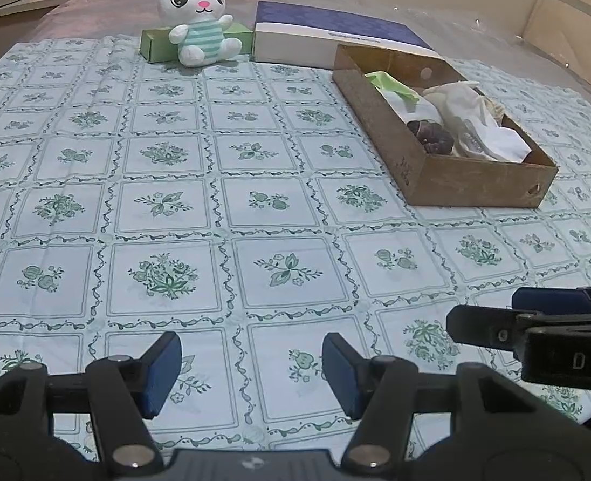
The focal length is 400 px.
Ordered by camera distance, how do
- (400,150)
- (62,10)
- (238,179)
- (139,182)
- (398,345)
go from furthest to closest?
(62,10) > (400,150) > (238,179) > (139,182) > (398,345)

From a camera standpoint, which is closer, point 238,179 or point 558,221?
point 238,179

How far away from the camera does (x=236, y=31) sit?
0.65m

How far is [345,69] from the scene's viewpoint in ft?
1.90

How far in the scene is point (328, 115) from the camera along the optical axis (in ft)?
1.77

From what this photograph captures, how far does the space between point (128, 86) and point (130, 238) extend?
325 mm

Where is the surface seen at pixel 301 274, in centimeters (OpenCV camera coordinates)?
(0.5, 2.7, 32.6)

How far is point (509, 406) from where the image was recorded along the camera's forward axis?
7.4 cm

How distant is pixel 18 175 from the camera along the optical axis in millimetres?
349

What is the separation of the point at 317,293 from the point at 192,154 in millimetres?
216

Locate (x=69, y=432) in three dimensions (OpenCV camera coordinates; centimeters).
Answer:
(-13.5, 11.8, 19.7)

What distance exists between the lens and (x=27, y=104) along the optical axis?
0.45m

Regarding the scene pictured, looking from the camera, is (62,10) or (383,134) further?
(62,10)

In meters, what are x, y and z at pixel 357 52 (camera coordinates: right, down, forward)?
(0.110, -0.315, 0.621)

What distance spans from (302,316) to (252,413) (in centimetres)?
8.6

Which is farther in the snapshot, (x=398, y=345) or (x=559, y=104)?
(x=559, y=104)

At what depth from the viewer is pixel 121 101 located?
48.7 cm

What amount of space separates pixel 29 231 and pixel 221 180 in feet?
0.63

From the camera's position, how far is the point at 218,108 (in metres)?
0.51

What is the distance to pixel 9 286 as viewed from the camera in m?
0.26

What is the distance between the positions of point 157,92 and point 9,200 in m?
0.28

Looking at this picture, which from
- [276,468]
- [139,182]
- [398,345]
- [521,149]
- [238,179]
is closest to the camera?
[276,468]

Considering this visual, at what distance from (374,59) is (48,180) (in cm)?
54.1
